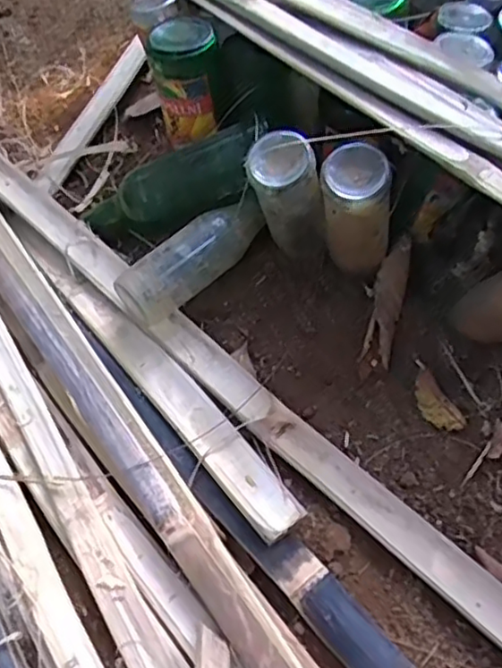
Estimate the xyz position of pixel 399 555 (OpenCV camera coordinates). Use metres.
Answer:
(0.125, 0.186, 0.553)

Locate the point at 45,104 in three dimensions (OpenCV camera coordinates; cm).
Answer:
(-28.9, -32.5, 92.7)

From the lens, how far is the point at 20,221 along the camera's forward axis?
0.740m

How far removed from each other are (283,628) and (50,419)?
11.06 inches

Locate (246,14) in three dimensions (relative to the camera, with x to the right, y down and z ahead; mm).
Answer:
(-4, -301, 608)

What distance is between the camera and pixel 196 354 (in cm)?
64.3

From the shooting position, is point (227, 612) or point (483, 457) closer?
point (227, 612)

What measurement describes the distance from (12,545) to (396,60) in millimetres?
540

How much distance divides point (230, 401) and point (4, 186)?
370 millimetres

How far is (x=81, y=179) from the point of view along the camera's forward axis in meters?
0.827

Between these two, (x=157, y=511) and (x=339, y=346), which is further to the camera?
(x=339, y=346)

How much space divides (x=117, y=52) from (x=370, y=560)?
2.610ft

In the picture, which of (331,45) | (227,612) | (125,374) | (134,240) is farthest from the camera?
(134,240)

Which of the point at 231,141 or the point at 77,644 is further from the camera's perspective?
the point at 231,141

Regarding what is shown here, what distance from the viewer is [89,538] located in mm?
566

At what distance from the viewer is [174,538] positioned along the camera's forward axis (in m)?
0.550

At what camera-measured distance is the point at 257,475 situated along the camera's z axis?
57.0 cm

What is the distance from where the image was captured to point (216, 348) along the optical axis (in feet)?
2.127

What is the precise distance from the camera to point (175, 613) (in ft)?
1.767

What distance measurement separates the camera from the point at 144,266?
2.046 ft

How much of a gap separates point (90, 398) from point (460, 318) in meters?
0.357

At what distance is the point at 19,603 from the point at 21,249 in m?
0.361

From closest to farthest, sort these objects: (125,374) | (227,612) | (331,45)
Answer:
1. (227,612)
2. (331,45)
3. (125,374)
